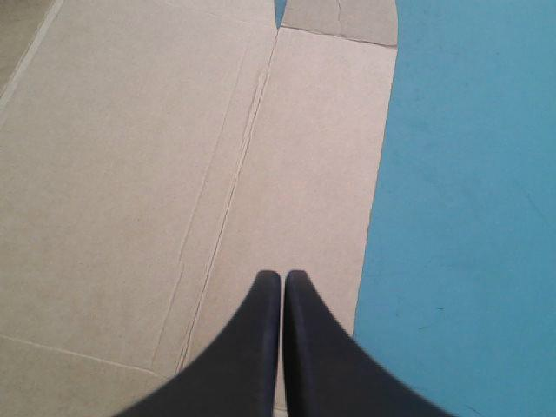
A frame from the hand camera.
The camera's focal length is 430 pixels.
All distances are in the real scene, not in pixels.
pixel [89, 76]–pixel [122, 383] distance ... 226 millimeters
more remote of pixel [460, 380] and pixel [409, 392] ... Pixel [460, 380]
range to pixel [313, 223] ... 296 millimeters
pixel [20, 227] z distance from camera ... 291 millimeters
pixel [488, 287] camera distance ... 282 millimeters
farther from lens, pixel [122, 383] or pixel [89, 76] ... Pixel [89, 76]
